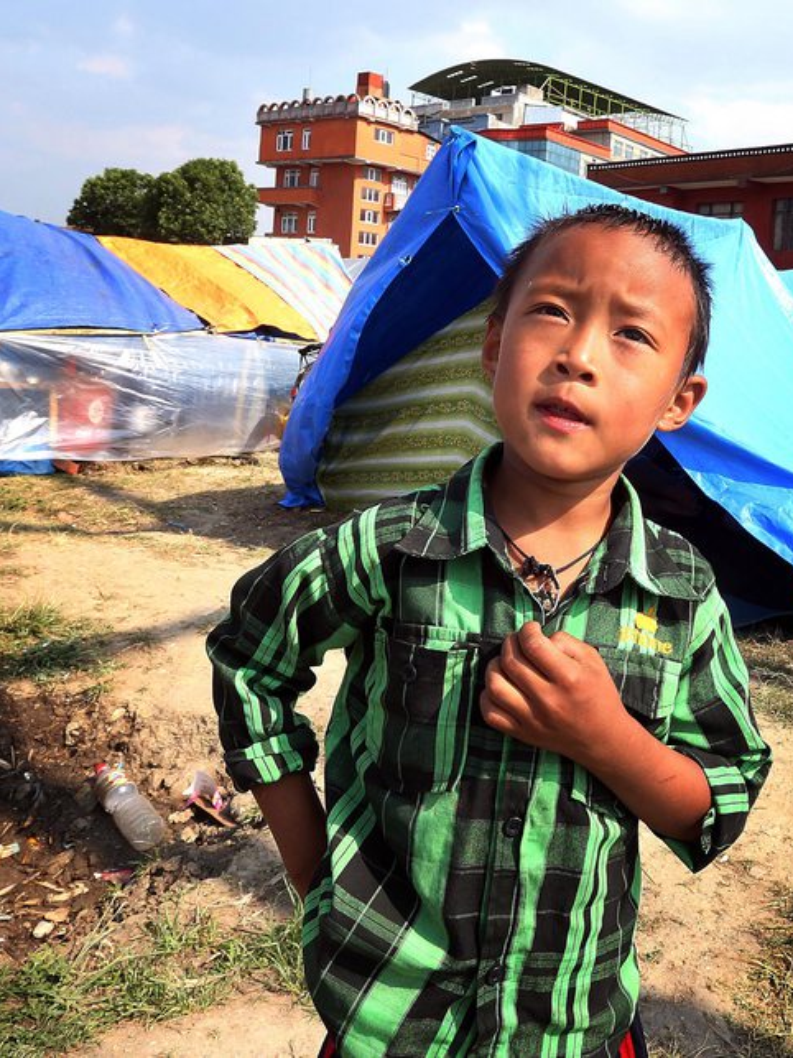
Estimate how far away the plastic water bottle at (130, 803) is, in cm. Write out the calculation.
Edge pixels: (101, 767), (157, 849)
Real size ≈ 30.5 cm
Size in the image = √((157 − 101)² + (849 − 767)²) = 99 px
Focal length ≈ 980 px
Distance = focal length × real size ÷ size in the image = 980 × 30.5 ÷ 99 = 301.9 cm
